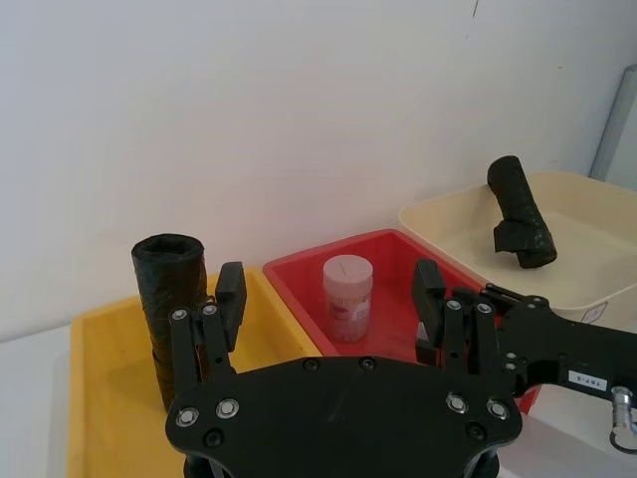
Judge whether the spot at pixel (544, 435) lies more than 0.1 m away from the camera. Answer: yes
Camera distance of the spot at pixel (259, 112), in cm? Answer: 44 cm
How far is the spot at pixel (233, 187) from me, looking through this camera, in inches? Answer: 18 in
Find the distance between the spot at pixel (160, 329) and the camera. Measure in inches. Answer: 11 in
